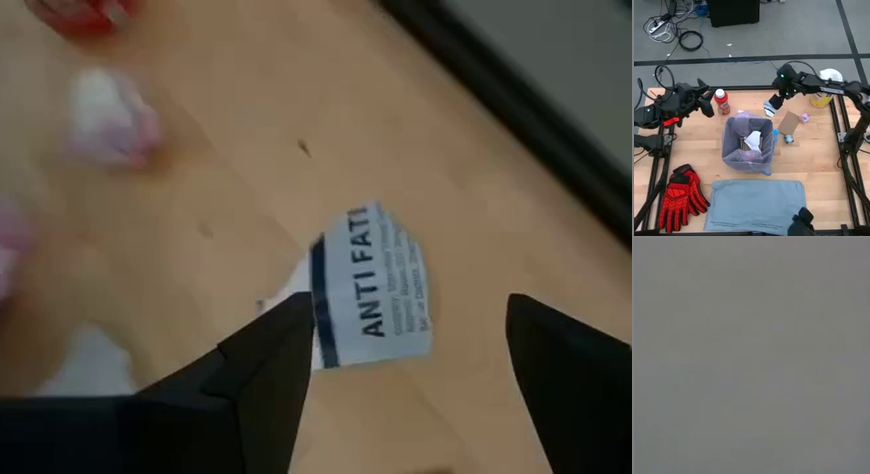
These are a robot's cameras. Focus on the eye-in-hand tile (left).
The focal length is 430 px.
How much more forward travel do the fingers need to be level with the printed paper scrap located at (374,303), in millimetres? Estimated 107 millimetres.
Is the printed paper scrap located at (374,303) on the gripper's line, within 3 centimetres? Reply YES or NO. NO
